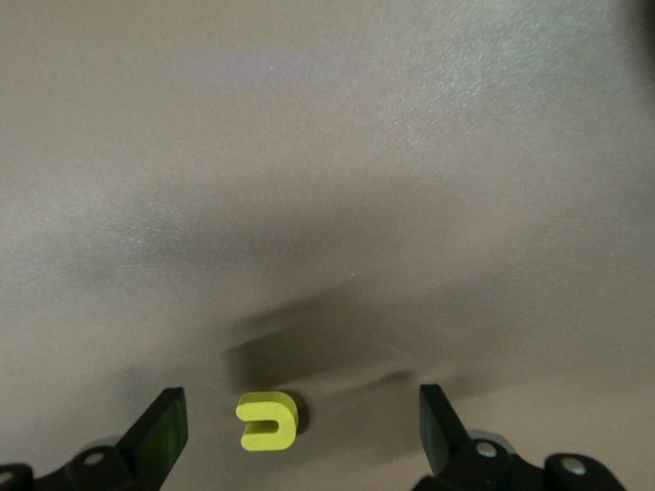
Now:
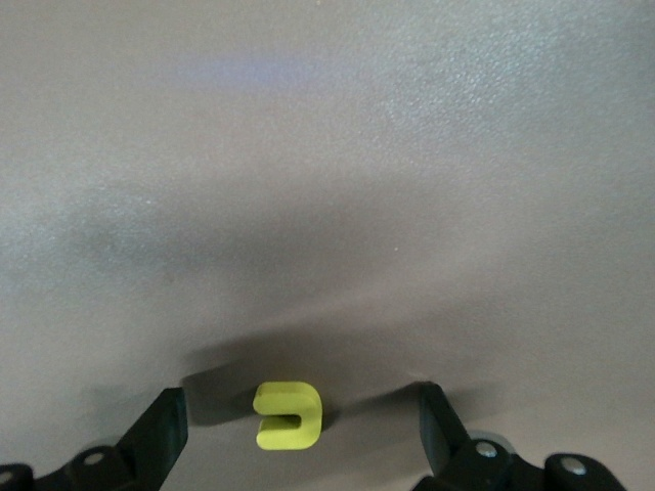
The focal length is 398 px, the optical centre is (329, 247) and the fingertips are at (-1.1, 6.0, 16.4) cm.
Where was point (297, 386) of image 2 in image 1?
[274, 395]
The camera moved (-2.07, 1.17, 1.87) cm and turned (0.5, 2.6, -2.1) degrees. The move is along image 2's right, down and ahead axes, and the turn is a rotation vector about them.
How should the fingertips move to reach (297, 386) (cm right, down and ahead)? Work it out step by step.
Same point in image 1: (274, 395)
Lens distortion: small
With the camera's turn undone = (274, 395) rotated by (-0.5, -2.6, 2.1) degrees = (250, 398)
Parallax in x = 250 − 297 = -47 px
Pixels from centre = 250 − 329 = -79 px
Depth = (focal length × move right − pixels from centre × move ahead) ÷ parallax = (398 × (-2.07) − (-79) × 1.87) ÷ (-47) = (-823.86 − (-147.73)) ÷ (-47) = -676.13 ÷ (-47) = 14.4 cm
Right of the camera = (x − centre x) × depth ÷ focal length = (297 − 329) × 14.4 ÷ 398 = -1.2 cm
Down from the camera = (y − centre y) × depth ÷ focal length = (386 − 247) × 14.4 ÷ 398 = 5.0 cm
From the fingertips = (right, down, depth) − fingertips = (-1.2, 5.0, 14.4) − (-1.1, 6.0, 16.4) = (-0.1, -1.0, -2.0) cm
Is that point where the fingertips would close? maybe
